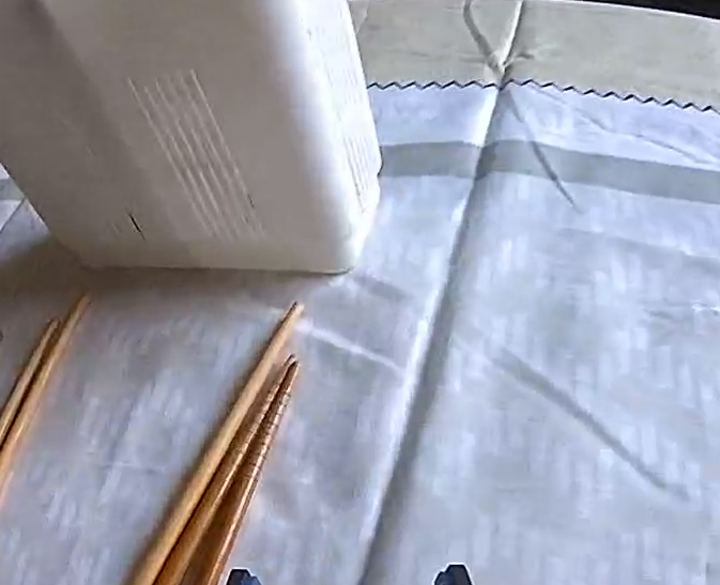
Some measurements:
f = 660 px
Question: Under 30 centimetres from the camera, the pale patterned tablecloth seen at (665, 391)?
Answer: yes

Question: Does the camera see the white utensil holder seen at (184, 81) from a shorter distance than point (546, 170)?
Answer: yes

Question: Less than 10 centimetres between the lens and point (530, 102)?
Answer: no

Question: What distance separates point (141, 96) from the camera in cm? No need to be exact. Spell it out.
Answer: nineteen centimetres

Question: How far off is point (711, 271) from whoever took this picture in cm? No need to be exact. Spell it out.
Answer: twenty-two centimetres

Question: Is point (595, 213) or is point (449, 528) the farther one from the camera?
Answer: point (595, 213)

